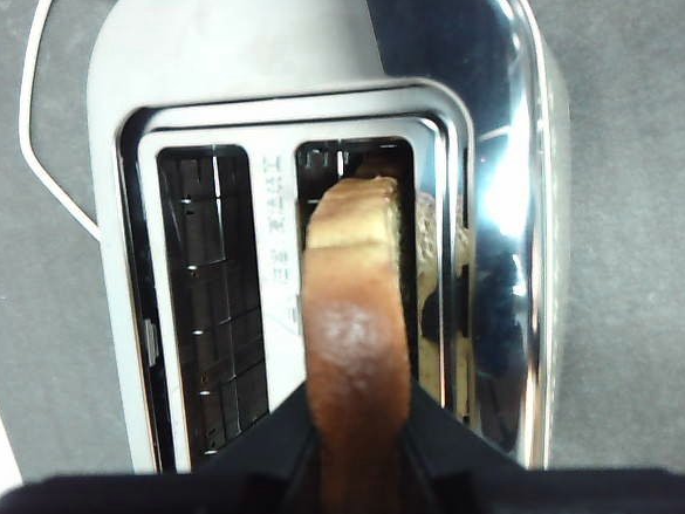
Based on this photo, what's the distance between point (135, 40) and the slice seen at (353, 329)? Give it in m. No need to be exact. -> approximately 0.13 m
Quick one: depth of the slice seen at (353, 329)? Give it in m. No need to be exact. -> approximately 0.09 m
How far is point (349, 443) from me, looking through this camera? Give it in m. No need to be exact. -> approximately 0.09 m
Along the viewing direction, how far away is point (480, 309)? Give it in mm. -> approximately 139 mm
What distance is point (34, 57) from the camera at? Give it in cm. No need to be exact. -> approximately 43 cm
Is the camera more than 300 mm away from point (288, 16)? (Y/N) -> N
